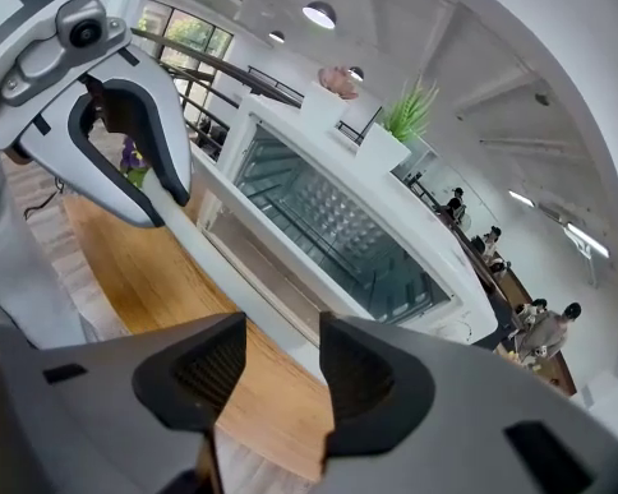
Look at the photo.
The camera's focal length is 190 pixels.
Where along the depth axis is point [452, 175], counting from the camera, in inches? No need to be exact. Roughly 180in.
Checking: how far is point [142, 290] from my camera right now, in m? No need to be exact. Maybe 0.22m.
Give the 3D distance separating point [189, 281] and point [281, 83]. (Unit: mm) ~6531mm
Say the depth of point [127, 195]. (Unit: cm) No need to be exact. That's 8cm.
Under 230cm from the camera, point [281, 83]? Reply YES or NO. NO.
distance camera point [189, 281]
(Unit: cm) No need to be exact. Roughly 28cm from the viewpoint.
